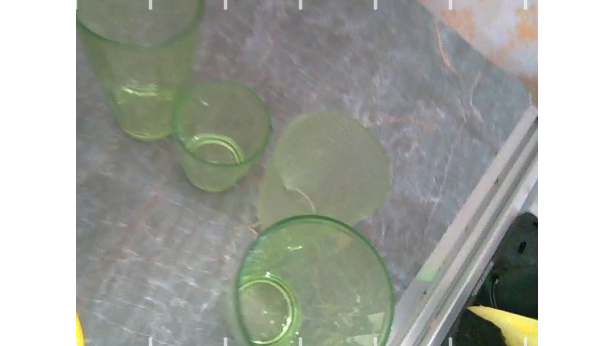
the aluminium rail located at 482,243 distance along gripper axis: 254mm.
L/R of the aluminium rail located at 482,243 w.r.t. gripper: Right.
